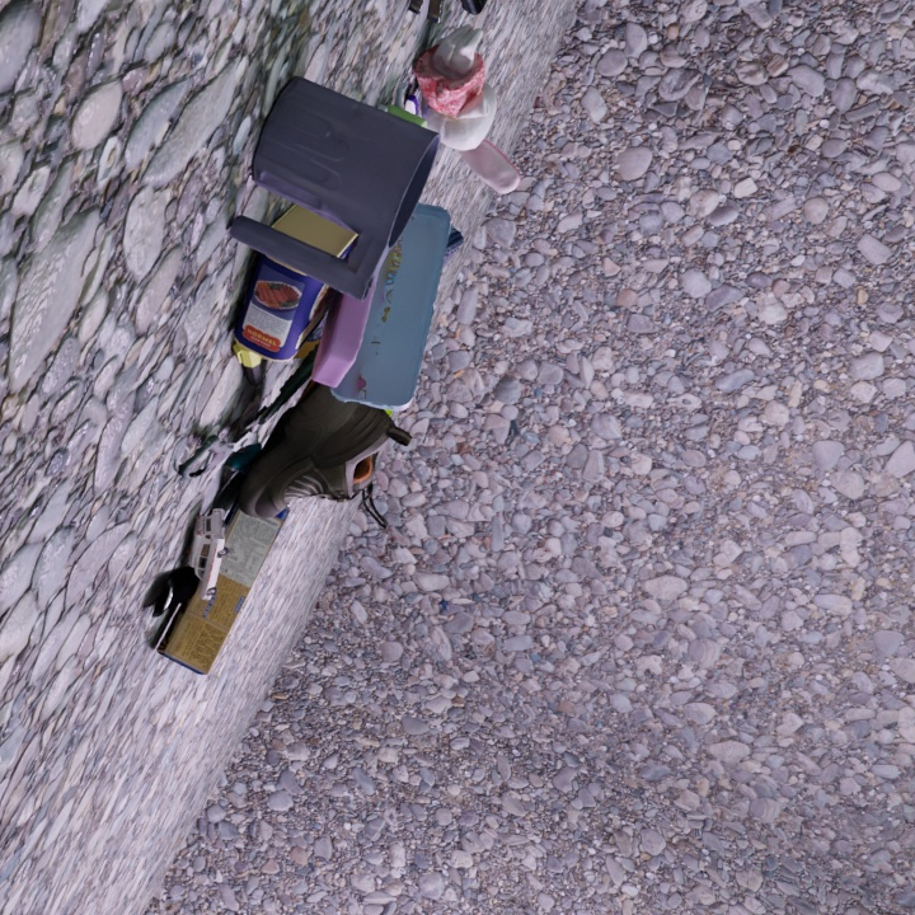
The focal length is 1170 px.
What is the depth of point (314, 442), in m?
1.121
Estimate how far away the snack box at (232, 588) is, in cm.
128.3
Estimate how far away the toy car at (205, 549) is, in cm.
118.2
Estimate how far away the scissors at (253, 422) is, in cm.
104.5
